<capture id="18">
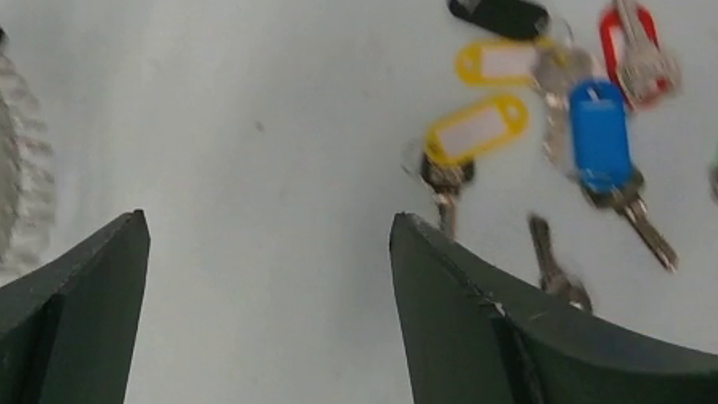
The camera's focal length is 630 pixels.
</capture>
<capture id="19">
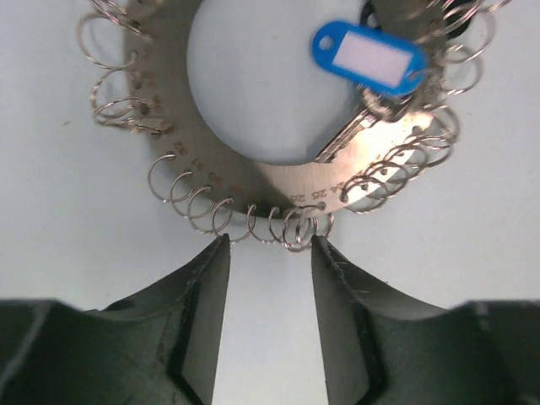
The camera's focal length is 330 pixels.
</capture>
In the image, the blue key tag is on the right.
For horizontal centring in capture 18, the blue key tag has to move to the left.
